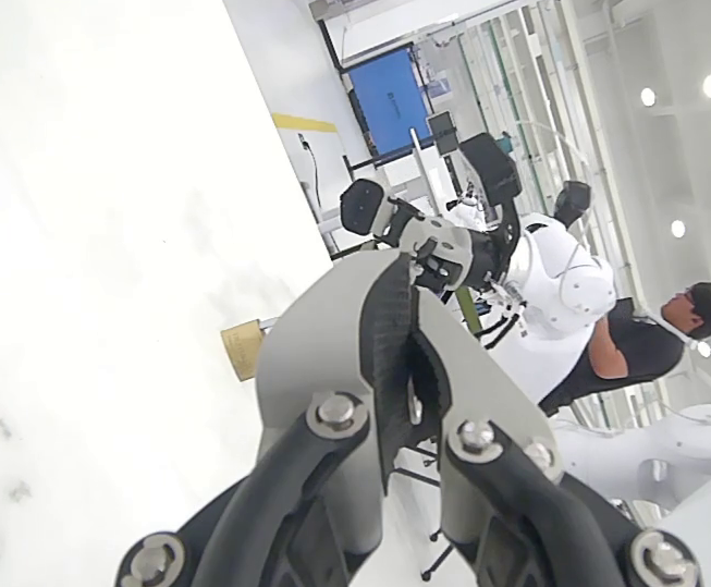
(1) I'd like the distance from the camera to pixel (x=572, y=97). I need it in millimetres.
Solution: 5421 millimetres.
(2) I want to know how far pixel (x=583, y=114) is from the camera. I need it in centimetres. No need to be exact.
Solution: 542 centimetres.
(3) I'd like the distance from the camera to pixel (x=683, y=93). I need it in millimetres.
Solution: 4333 millimetres.
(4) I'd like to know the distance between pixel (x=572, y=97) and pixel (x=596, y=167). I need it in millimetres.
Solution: 801 millimetres.
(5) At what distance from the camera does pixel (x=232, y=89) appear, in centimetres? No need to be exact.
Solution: 67 centimetres.
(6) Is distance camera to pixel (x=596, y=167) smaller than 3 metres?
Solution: No.
